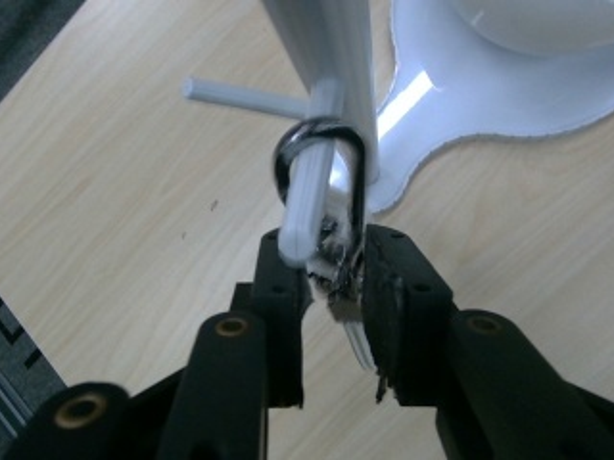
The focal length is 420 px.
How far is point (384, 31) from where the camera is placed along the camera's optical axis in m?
0.291

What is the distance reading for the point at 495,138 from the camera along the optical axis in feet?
0.908

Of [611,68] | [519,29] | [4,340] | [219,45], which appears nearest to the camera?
[519,29]

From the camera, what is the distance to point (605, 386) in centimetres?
26.1

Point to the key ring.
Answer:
(321, 173)

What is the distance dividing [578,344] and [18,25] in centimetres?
150.8

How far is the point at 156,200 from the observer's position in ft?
1.050

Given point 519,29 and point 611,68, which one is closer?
point 519,29

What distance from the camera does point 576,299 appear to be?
0.870 feet

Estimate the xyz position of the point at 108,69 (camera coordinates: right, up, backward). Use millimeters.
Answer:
(-161, 130, -332)

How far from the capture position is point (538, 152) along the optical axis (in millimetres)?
272

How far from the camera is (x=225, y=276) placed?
30.7 centimetres

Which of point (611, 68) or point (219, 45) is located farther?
point (219, 45)

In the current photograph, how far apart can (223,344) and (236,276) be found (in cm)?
24.4

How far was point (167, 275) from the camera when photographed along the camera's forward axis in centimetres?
31.6

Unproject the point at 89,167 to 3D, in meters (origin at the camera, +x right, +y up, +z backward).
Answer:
(-0.176, 0.050, -0.332)

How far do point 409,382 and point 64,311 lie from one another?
33.6 centimetres

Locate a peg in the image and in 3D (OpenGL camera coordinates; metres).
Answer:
(309, 196), at (0.001, 0.007, -0.084)

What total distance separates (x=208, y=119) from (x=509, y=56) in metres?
0.211
